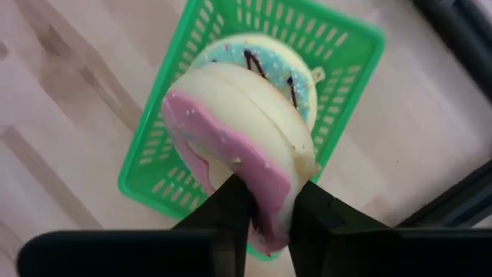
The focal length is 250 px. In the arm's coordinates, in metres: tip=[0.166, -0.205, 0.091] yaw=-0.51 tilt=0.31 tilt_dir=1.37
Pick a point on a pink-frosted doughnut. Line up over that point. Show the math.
Pink-frosted doughnut: pixel (239, 146)
Where the gripper would land: (268, 179)
Offset right in the image ~ -0.008 m
Offset up in the image ~ 0.017 m
Image right, in the arm's axes = (cos(yaw), sin(yaw)) = (cos(-0.51), sin(-0.51)) = (0.873, -0.488)
Image up, in the arm's axes = (-sin(yaw), cos(yaw)) = (0.488, 0.873)
Move = offset right * image right + offset up * image up = -0.008 * (0.873, -0.488) + 0.017 * (0.488, 0.873) = (0.001, 0.019) m
New position = tip + move = (0.166, -0.205) + (0.001, 0.019) = (0.167, -0.186) m
Length of the move = sqrt(0.001**2 + 0.019**2) = 0.019 m
Already lined up (within 0.02 m)? 0.019 < 0.02, so yes
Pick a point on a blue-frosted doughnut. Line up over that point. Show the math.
Blue-frosted doughnut: pixel (254, 57)
Where the gripper would land: (268, 179)
Offset right in the image ~ -0.009 m
Offset up in the image ~ 0.060 m
Image right, in the arm's axes = (cos(yaw), sin(yaw)) = (cos(-0.51), sin(-0.51)) = (0.873, -0.488)
Image up, in the arm's axes = (-sin(yaw), cos(yaw)) = (0.488, 0.873)
Move = offset right * image right + offset up * image up = -0.009 * (0.873, -0.488) + 0.060 * (0.488, 0.873) = (0.021, 0.057) m
New position = tip + move = (0.166, -0.205) + (0.021, 0.057) = (0.187, -0.148) m
Length of the move = sqrt(0.021**2 + 0.057**2) = 0.061 m
Already lined up (within 0.02 m)? 0.061 >= 0.02, so no
